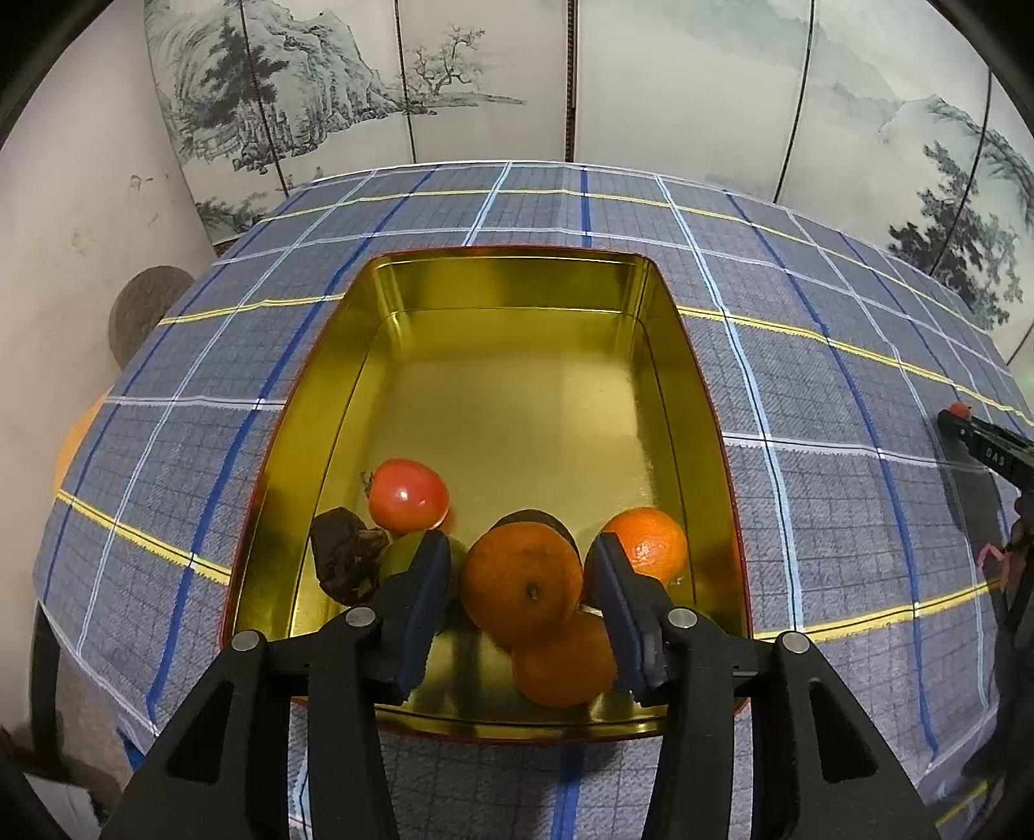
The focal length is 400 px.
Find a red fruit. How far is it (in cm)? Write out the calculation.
Pixel: (407, 494)
Edges: (368, 501), (446, 488)
Size in pixels = √((446 − 368)² + (501 − 488)²) = 79 px
True size ≈ 3.2 cm
Depth = focal length × true size ÷ size in pixels = 400 × 3.2 ÷ 79 = 16.2 cm
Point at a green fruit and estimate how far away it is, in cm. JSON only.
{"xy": [396, 558], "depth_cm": 12.9}
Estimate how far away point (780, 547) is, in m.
0.158
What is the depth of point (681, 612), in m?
0.074
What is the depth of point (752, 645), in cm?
6.6
